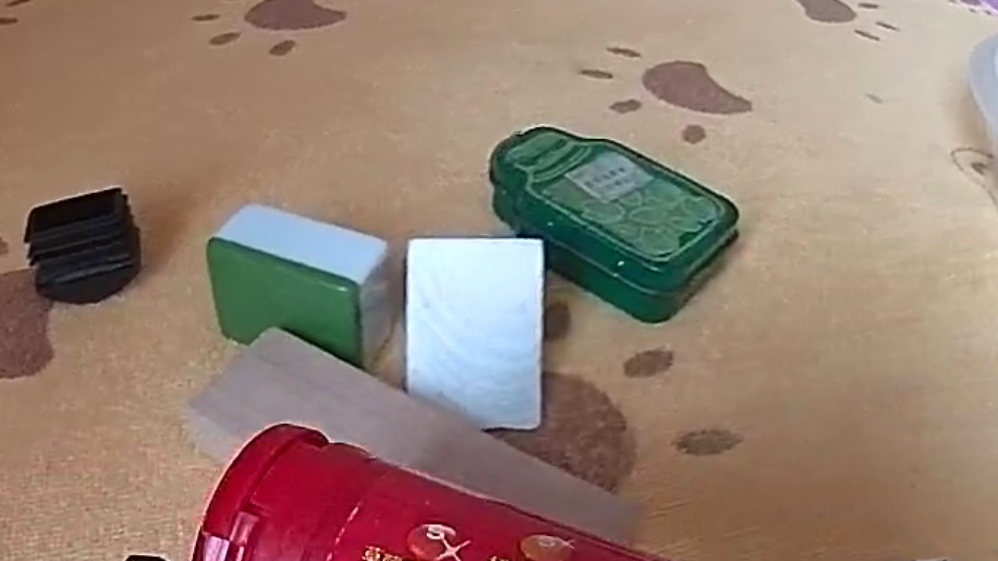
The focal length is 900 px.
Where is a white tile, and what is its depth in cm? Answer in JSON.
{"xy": [475, 329], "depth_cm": 19.7}
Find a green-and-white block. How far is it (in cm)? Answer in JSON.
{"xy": [292, 278], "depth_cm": 19.1}
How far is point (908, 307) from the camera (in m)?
0.244
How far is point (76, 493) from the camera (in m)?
0.171
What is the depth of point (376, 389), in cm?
18.4
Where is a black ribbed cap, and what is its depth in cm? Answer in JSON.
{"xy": [84, 241], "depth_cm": 20.4}
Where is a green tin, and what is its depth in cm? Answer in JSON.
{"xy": [614, 219], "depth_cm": 22.9}
